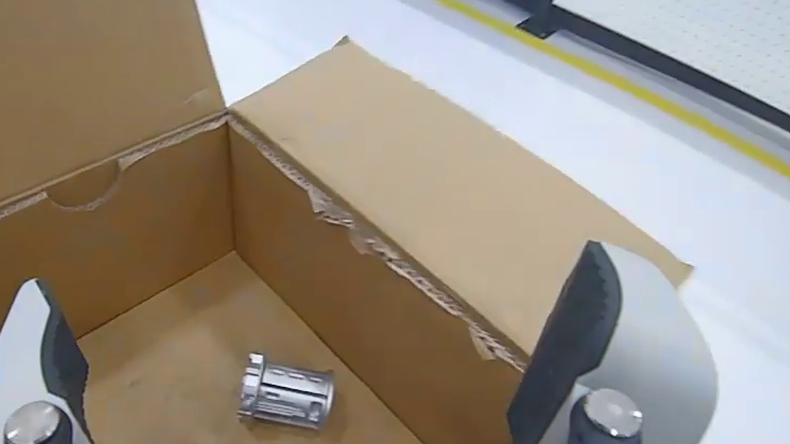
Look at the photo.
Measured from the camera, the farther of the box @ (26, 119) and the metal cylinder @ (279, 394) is the metal cylinder.
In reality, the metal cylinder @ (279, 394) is 1.5in wide.
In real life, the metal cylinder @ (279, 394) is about 2.5in long.
